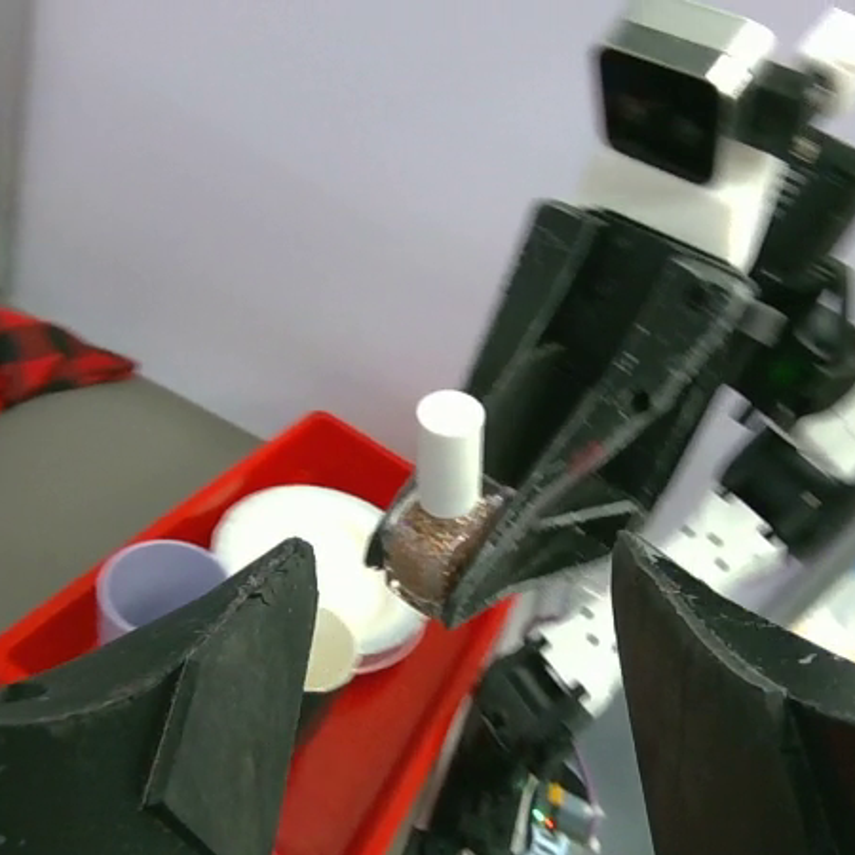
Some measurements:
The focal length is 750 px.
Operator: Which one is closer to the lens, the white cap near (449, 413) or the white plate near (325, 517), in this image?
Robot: white cap
